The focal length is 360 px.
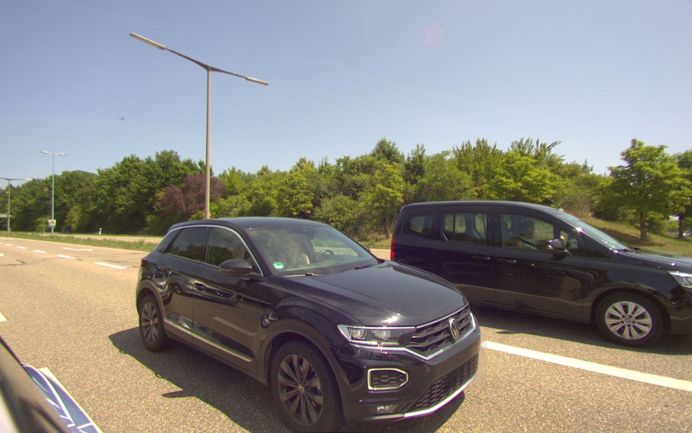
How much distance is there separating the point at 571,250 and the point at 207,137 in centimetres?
1616

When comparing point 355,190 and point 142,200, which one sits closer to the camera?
point 355,190

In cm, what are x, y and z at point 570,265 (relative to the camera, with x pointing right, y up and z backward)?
(295, -62, -461)

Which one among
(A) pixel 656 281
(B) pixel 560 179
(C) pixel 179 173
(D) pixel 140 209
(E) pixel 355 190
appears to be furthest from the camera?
(D) pixel 140 209

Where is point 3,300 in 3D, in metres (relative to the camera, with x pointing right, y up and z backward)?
(-6.68, -1.64, -7.13)

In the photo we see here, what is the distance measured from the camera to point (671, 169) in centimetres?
2313

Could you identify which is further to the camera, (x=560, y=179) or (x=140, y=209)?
(x=140, y=209)

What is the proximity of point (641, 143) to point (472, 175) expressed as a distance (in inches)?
451

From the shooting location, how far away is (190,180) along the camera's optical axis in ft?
158

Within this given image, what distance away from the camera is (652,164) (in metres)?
24.6

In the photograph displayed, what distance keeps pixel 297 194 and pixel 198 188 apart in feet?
61.7

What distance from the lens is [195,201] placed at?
1864 inches

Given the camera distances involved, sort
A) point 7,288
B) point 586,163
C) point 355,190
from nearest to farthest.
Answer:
point 7,288, point 355,190, point 586,163

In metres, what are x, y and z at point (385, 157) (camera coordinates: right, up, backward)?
(4.98, 6.19, -40.01)

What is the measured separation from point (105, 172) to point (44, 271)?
225 feet

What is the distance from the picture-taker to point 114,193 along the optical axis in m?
62.0

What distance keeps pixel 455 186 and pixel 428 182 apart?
256 centimetres

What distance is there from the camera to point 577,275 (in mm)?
4571

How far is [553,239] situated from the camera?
190 inches

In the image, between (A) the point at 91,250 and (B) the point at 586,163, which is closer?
(A) the point at 91,250

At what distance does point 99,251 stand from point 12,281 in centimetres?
1288

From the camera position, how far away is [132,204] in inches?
2305

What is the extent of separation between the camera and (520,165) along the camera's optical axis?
24.2 m
